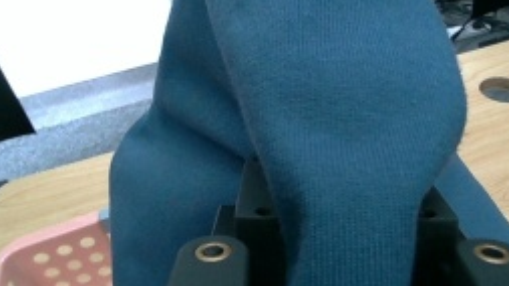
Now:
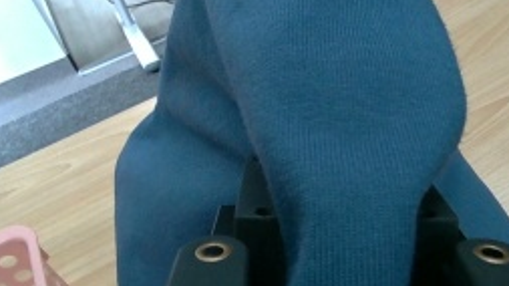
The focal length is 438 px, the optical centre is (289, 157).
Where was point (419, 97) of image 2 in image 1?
moved
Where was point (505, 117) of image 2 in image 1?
out of view
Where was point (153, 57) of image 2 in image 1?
hidden
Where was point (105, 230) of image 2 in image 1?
hidden
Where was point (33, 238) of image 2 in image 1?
hidden
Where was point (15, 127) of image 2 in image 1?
[131, 110]
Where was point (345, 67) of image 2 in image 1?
moved
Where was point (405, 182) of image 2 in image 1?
on the gripper
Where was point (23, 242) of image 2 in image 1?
hidden
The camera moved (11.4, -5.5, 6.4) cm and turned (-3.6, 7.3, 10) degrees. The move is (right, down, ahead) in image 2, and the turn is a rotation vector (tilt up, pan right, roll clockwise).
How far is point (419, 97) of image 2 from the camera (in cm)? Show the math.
Match in image 1: it moved, so can't triangulate
Depth ≈ 8.0 cm
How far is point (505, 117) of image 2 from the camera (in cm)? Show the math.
Match in image 1: out of view, so can't triangulate
Depth ≈ 35.9 cm
